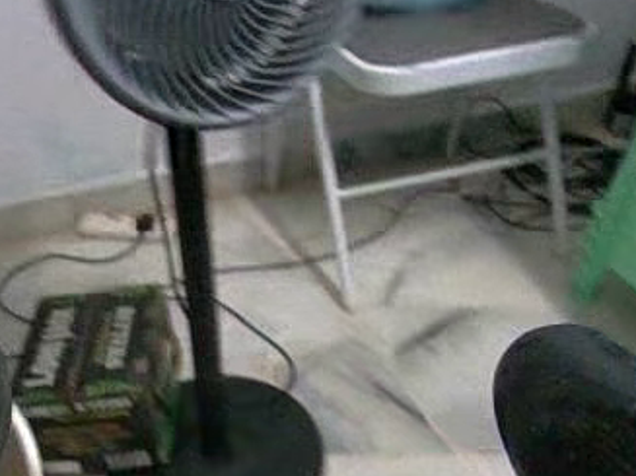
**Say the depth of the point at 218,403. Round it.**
About 95 centimetres.

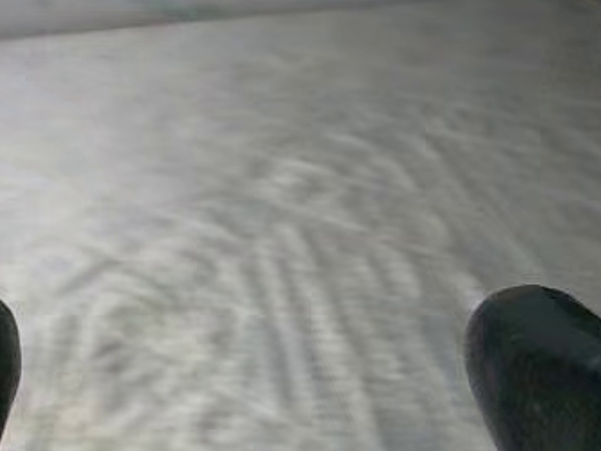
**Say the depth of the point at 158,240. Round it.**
About 78 centimetres.

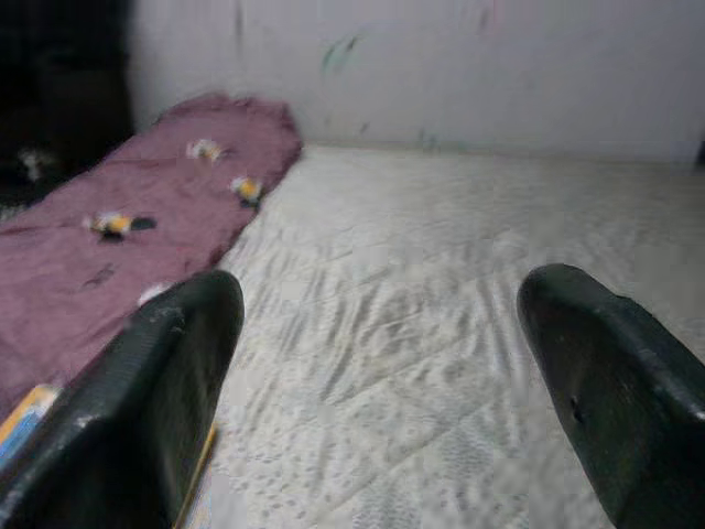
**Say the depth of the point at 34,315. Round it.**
About 59 centimetres.

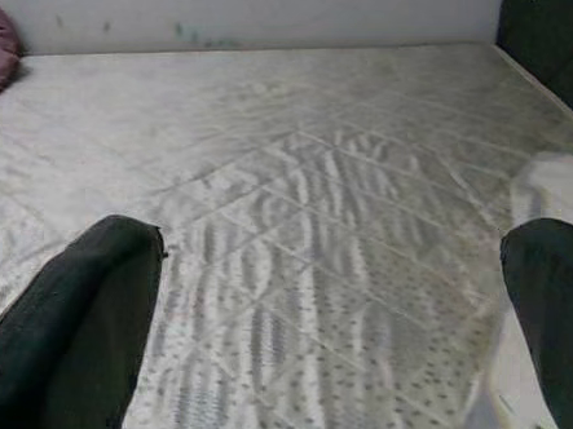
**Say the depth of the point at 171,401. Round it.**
About 53 centimetres.

